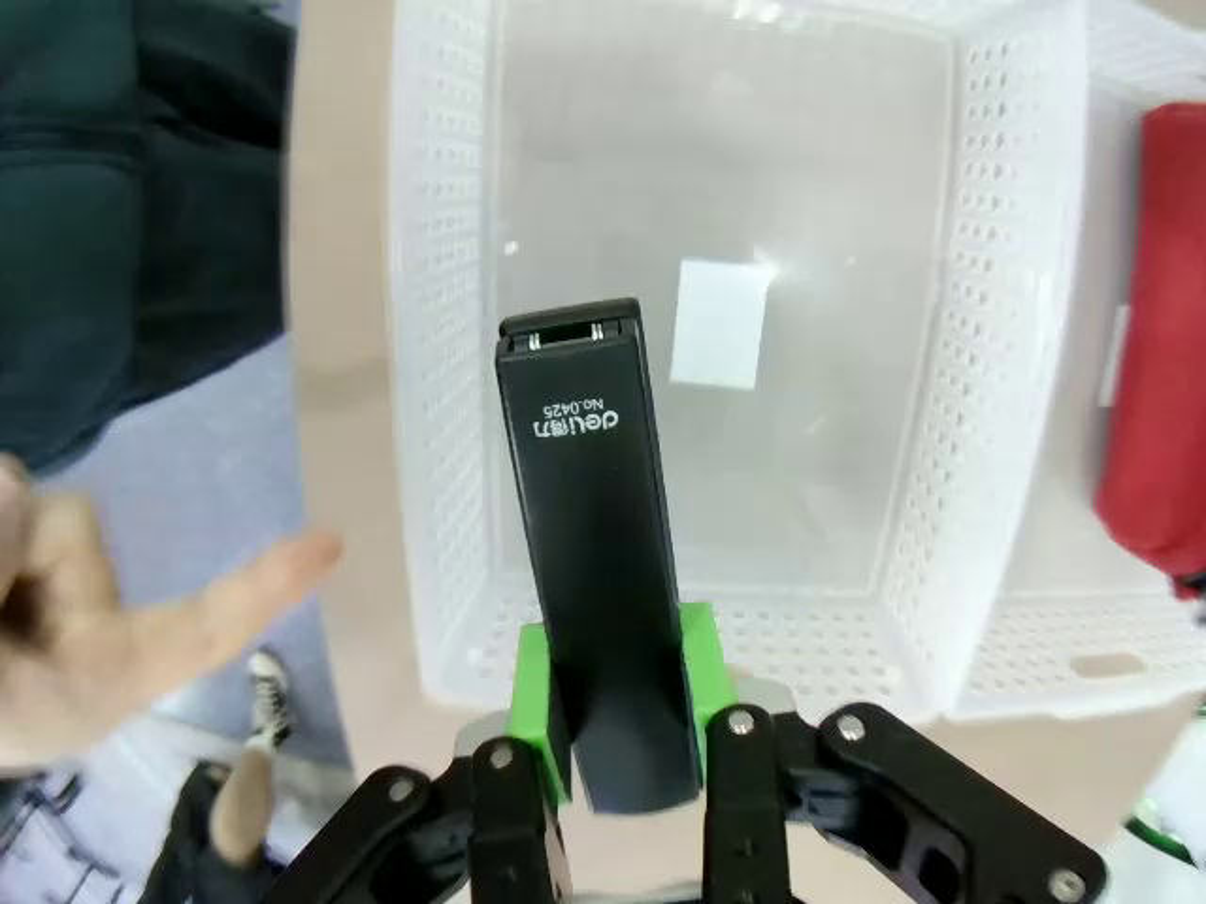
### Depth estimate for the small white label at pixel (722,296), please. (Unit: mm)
263 mm

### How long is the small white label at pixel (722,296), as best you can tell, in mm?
50 mm

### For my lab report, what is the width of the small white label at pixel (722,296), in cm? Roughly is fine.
3 cm

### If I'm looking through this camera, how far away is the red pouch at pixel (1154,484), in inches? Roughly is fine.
9 in

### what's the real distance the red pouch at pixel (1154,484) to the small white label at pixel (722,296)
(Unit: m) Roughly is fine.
0.21 m

